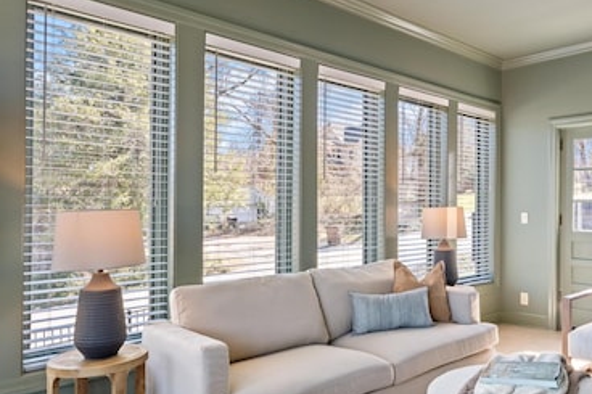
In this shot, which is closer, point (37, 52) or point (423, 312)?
point (37, 52)

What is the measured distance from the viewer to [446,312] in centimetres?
354

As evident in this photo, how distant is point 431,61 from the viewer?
185 inches

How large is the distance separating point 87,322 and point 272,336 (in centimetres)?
99

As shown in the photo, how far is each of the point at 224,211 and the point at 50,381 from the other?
1382mm

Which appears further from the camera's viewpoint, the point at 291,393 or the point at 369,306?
the point at 369,306

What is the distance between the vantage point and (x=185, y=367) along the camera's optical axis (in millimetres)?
2362

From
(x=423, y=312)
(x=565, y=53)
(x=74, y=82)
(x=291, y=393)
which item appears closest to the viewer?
(x=291, y=393)

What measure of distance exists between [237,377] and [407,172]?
266 cm

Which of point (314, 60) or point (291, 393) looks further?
point (314, 60)

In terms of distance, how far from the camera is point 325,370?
2.55m

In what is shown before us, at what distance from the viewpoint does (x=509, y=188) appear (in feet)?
17.5

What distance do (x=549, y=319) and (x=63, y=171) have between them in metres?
4.58

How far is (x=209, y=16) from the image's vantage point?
3246mm

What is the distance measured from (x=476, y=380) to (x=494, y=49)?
3939 millimetres

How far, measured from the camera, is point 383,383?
270 centimetres

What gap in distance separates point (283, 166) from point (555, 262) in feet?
10.4

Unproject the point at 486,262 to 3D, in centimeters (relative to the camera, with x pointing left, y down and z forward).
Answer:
(-210, 73, 527)

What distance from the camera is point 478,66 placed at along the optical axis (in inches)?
204

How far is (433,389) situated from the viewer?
7.25 feet

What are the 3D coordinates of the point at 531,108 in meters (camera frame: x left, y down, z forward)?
(-2.56, -0.96, 5.17)

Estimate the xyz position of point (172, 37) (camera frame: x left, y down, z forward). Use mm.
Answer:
(712, -946, 3124)

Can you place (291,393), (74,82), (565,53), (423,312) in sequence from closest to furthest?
1. (291,393)
2. (74,82)
3. (423,312)
4. (565,53)
